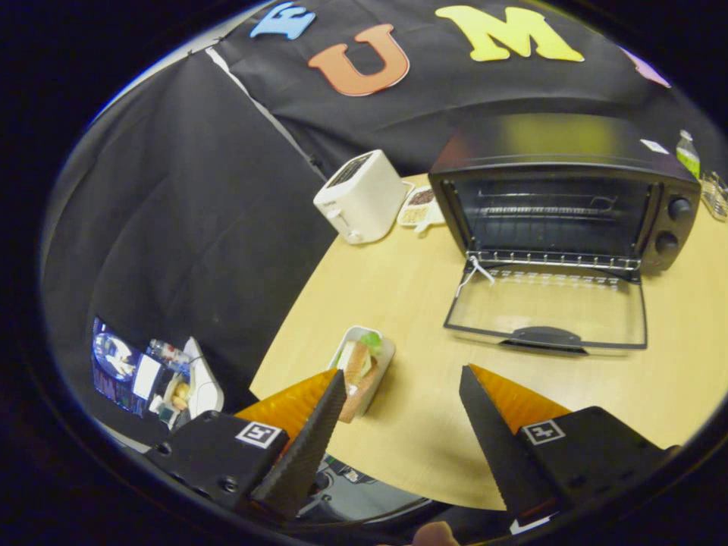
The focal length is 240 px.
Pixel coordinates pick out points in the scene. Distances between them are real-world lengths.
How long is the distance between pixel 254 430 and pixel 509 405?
10.6 centimetres

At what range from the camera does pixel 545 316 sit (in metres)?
0.238

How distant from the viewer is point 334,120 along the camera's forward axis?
0.635 meters

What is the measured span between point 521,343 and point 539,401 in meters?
0.186

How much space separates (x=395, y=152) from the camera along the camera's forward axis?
67.6 cm

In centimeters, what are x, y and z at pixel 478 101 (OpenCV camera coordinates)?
(26.4, -51.8, 42.0)

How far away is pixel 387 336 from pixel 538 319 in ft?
0.702

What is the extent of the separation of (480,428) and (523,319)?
0.736ft

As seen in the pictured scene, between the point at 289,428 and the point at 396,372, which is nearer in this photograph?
the point at 289,428

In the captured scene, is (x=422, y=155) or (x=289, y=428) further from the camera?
(x=422, y=155)

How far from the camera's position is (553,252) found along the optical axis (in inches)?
9.95

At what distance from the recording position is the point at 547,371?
193 millimetres

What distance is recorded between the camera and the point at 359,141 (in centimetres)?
68.2

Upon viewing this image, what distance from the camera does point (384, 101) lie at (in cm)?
52.4

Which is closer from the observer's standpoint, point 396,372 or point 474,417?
point 474,417

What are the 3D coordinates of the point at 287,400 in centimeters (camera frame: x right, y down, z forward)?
(-4.0, 7.0, 9.9)

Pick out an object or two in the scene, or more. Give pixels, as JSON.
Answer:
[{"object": "white pop-up toaster", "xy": [362, 196]}, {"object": "laptop screen", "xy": [146, 375]}, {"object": "black toaster oven", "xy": [565, 189]}, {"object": "bottle", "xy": [687, 151]}, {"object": "small white tray", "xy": [362, 367]}, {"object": "round wooden table", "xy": [693, 364]}]

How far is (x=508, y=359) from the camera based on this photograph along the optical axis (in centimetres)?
23.2
